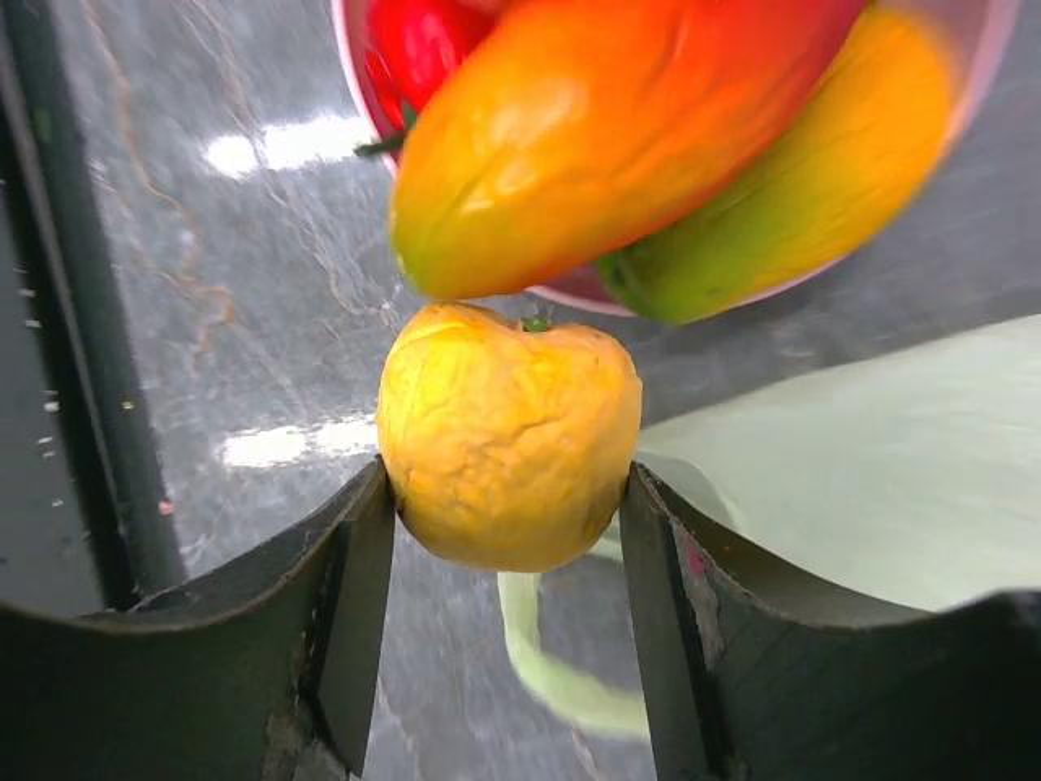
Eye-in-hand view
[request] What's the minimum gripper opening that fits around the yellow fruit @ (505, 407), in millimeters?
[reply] That'd be about 54 mm.
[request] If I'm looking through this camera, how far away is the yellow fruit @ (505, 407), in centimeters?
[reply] Roughly 12.2 cm.
